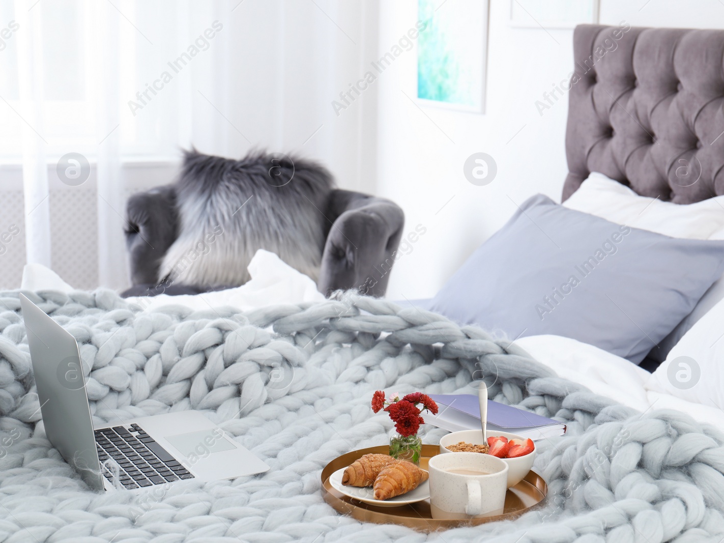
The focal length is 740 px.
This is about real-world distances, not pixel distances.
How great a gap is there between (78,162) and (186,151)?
0.62 meters

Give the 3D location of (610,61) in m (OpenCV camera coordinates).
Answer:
(0.69, -0.58, 2.04)

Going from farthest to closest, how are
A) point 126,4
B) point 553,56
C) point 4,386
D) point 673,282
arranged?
point 126,4, point 553,56, point 673,282, point 4,386

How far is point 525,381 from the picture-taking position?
119 centimetres

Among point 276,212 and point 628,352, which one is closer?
point 628,352

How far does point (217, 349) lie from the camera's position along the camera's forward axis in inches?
45.0

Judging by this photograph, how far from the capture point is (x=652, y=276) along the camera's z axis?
1.59 meters

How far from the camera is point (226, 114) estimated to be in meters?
3.53

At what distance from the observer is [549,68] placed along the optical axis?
242 centimetres

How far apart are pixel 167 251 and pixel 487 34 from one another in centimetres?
146

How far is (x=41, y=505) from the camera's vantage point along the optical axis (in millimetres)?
821

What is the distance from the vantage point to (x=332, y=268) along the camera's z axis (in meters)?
2.66

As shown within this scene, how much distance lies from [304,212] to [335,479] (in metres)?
2.05

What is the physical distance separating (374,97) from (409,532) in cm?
312

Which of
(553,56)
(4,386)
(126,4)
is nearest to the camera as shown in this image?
(4,386)

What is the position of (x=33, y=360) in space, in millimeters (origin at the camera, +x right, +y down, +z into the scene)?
(-445, 121, 1019)

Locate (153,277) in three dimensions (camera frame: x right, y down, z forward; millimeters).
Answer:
(-796, 23, 2869)

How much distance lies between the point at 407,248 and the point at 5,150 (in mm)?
1791

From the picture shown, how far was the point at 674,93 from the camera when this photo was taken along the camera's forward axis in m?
1.90

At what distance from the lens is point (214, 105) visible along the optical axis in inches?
138

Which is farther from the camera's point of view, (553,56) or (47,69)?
(47,69)

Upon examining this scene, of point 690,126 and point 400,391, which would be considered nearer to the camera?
point 400,391

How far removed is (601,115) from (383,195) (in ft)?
5.56
